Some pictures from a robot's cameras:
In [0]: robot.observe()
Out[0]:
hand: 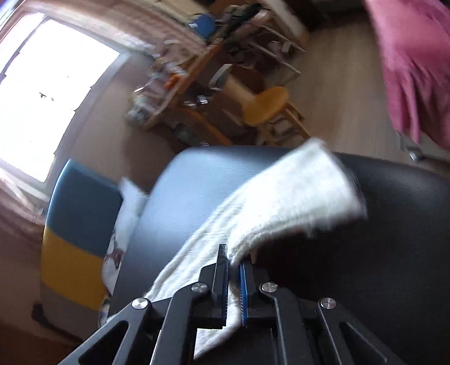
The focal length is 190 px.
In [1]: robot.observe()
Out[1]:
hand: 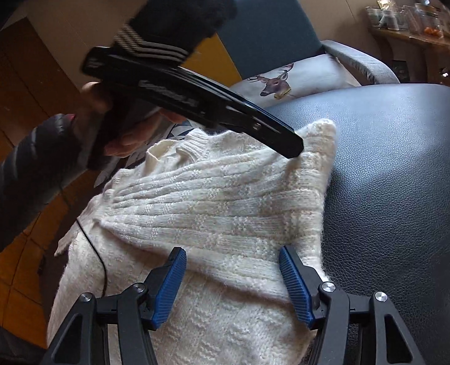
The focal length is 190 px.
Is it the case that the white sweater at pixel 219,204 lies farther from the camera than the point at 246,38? No.
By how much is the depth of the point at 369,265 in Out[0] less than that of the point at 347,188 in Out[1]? 39mm.
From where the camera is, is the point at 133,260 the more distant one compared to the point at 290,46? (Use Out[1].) No.
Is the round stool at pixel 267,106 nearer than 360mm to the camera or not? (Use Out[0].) No.
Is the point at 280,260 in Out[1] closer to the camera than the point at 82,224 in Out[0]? Yes.
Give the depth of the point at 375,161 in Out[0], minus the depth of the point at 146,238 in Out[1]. -55mm.
